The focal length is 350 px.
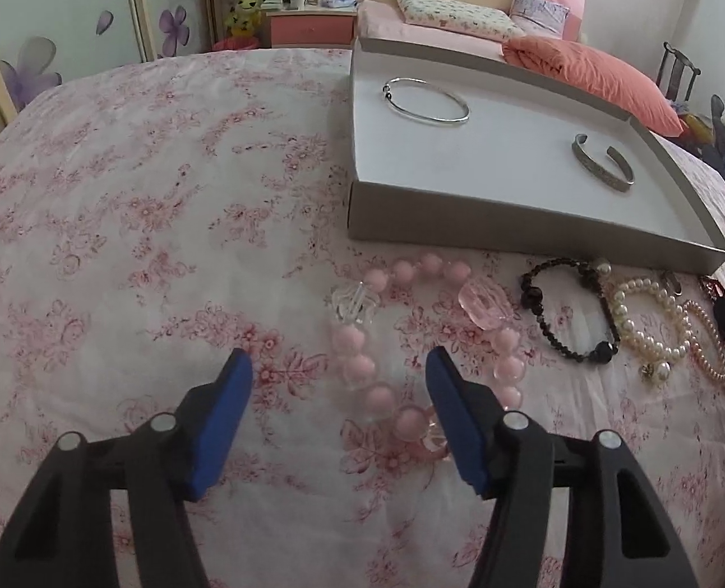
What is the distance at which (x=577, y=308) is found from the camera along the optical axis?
0.153 metres

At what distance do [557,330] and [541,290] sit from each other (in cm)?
2.2

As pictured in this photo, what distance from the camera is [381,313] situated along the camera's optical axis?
0.141 meters

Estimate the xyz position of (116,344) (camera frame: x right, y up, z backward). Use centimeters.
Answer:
(-10.3, -2.3, -11.8)

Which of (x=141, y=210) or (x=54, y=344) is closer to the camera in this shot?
(x=54, y=344)

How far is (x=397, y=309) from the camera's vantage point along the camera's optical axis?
14.3cm

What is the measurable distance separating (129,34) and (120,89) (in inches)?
44.64

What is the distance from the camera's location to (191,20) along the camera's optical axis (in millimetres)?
1207

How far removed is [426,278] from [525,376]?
0.063 m

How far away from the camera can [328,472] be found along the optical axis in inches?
4.20

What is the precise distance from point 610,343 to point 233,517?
0.186 metres

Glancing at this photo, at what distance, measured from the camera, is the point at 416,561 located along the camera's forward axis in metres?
0.092

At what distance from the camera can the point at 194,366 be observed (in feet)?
0.391

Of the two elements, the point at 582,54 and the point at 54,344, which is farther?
the point at 582,54

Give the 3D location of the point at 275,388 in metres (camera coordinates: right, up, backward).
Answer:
(-0.031, -0.035, -0.120)

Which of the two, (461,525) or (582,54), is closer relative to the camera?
(461,525)

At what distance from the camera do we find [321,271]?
0.148 metres

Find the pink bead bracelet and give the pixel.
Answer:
(397, 346)
